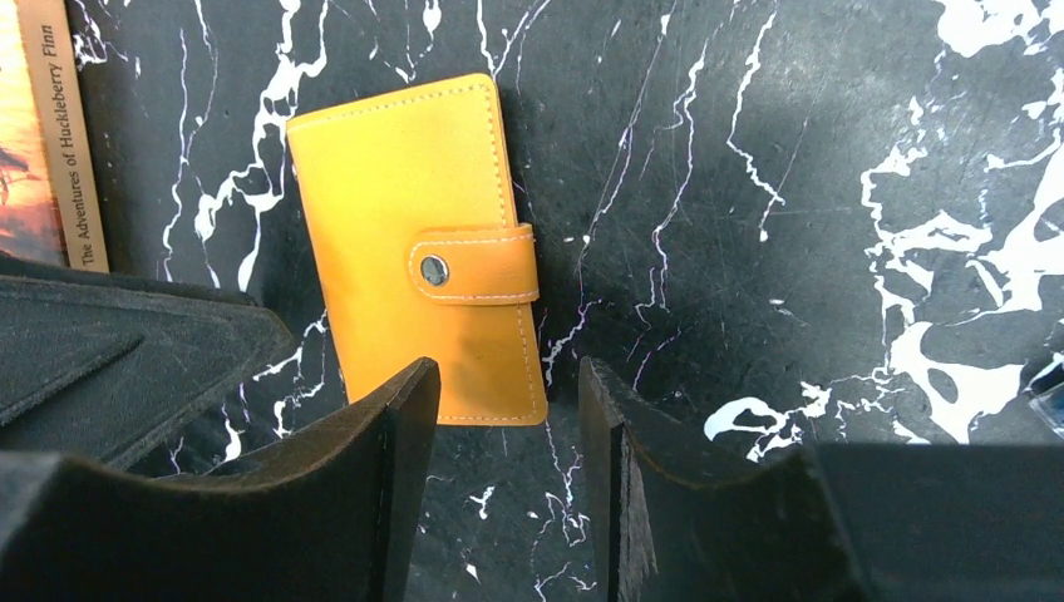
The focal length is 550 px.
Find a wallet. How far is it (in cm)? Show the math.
Pixel: (419, 237)
Edges: (389, 93), (464, 423)
Apparent size = sqrt((464 - 389)^2 + (423 - 93)^2) = 338 px
Physical size: about 10.3 cm
Distance from the camera = focal length * physical size / apparent size = 550 * 10.3 / 338 = 16.8 cm
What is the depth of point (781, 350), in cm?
14.5
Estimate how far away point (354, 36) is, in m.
0.172
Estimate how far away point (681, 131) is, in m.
0.141
